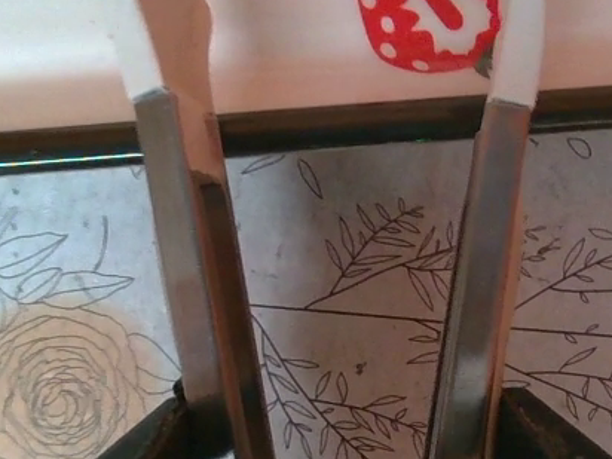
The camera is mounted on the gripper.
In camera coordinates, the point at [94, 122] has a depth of 12.3 centimetres.
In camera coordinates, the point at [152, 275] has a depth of 12.6 centimetres.
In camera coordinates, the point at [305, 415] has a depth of 12.4 centimetres.
